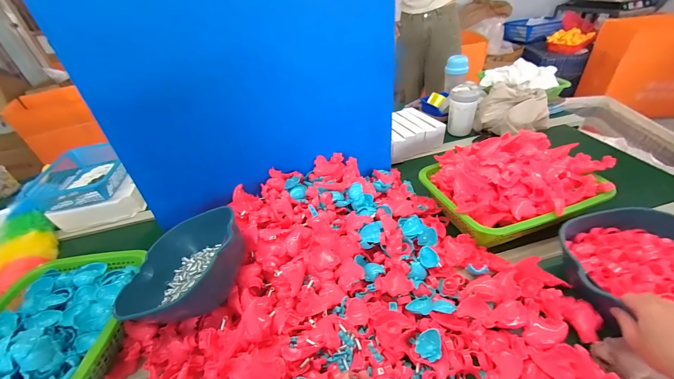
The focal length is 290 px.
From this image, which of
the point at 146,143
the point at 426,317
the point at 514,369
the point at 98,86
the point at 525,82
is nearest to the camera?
the point at 514,369

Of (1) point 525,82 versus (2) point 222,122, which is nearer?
(2) point 222,122

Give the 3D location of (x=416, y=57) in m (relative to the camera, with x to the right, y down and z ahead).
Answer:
(0.462, -0.760, 1.674)

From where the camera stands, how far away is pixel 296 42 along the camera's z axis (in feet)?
2.17

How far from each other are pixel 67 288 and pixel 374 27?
796mm

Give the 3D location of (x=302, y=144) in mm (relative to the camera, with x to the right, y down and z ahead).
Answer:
(-90, -118, 764)

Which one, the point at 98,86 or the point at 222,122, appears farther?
the point at 222,122

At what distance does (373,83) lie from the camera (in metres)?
0.66

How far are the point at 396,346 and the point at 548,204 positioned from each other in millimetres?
416

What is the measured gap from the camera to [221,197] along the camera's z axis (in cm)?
71.7

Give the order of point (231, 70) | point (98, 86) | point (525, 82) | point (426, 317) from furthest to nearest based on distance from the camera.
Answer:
point (525, 82), point (231, 70), point (98, 86), point (426, 317)

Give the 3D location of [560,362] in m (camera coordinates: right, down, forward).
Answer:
(0.332, 0.258, 0.430)

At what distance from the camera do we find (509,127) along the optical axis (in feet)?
2.85

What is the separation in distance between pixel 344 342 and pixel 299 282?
0.411 ft

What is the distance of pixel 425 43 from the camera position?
159.9 cm

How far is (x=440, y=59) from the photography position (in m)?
1.64

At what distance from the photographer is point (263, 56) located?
2.238ft

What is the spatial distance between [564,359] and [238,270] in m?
0.55

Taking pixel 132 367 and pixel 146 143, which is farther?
pixel 146 143

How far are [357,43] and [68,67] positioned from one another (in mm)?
537

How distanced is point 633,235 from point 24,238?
1.34m

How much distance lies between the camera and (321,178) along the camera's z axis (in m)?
0.69

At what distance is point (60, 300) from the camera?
0.54 metres
